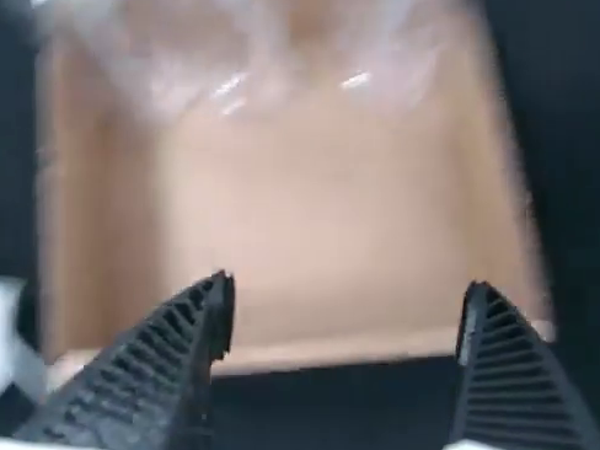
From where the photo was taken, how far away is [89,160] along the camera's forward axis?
0.241m

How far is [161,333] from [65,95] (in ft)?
0.553

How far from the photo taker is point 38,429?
8.2 cm

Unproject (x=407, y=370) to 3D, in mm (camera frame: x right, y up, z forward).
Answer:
(43, -59, 232)

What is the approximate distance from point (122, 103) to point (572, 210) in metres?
0.200

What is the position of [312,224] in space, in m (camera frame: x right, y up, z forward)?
(0.006, 0.000, 0.242)

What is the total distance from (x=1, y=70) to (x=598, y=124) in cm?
26.8

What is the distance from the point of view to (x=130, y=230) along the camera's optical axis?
9.58 inches

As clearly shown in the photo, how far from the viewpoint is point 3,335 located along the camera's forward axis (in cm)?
23.3

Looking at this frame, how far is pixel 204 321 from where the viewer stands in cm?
11.1

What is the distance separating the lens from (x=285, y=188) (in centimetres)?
24.3

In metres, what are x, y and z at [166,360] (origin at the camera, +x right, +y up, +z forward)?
(-0.024, -0.024, 0.099)

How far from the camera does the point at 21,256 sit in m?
0.245

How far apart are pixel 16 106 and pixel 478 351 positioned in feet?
0.781

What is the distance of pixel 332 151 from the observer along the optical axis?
24.9 centimetres

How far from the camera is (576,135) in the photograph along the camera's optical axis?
241 millimetres

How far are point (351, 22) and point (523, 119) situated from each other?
86 millimetres

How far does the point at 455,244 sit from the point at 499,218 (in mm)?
26
